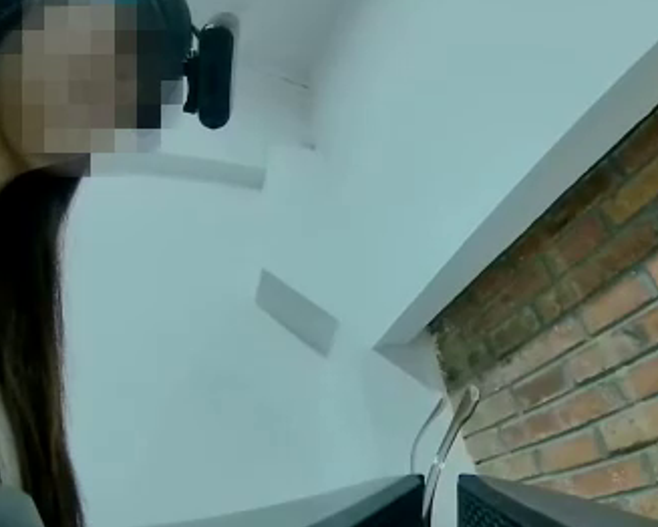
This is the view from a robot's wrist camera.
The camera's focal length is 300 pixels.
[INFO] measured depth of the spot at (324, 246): 87.0 cm
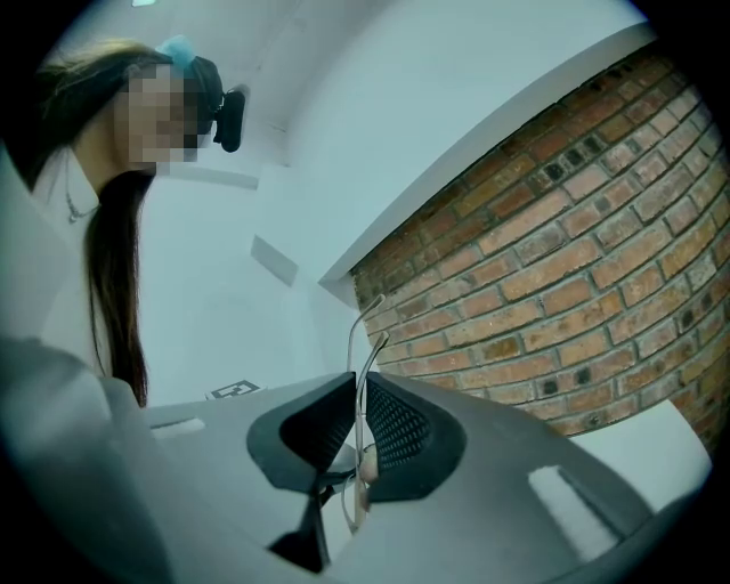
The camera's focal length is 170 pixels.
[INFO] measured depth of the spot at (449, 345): 42.3 cm
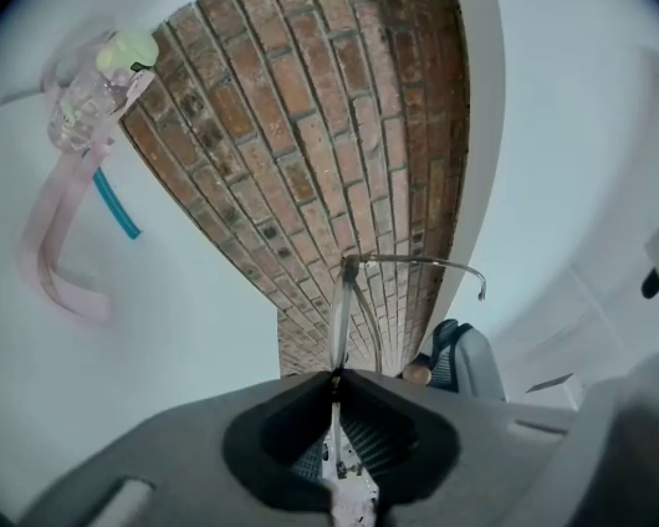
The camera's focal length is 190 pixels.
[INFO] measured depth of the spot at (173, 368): 23.5 cm
